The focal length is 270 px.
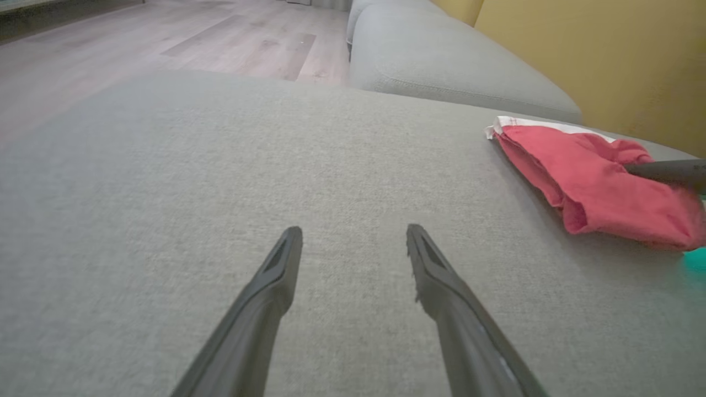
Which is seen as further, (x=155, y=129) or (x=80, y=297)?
(x=155, y=129)

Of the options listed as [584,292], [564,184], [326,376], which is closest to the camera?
[326,376]

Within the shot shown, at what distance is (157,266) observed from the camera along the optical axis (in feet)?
0.51

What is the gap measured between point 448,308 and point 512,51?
4.312 ft

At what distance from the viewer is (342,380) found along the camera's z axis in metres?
0.13

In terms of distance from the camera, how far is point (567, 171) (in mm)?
211

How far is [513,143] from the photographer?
25.4 centimetres

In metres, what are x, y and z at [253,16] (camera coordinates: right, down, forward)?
(-0.865, -1.700, 2.302)

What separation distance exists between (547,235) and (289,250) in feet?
0.70

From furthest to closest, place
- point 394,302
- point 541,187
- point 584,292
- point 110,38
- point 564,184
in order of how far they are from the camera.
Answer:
point 110,38 → point 541,187 → point 564,184 → point 584,292 → point 394,302

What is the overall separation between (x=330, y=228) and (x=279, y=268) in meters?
0.11

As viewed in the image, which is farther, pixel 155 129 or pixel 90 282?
pixel 155 129

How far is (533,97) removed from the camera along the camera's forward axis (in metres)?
0.62

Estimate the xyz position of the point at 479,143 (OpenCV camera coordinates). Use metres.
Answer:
(0.143, -0.076, 0.301)

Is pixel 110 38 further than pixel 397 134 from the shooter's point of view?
Yes

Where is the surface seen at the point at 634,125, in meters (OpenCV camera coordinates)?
(0.652, -0.197, 0.589)

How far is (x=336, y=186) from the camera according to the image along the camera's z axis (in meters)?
0.22

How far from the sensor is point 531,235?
210 millimetres

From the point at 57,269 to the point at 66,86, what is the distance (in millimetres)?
1444

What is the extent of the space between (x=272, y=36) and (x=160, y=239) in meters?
2.21

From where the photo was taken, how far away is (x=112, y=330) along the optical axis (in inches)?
5.20

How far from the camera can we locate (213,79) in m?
0.35

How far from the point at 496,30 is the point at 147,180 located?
1487mm
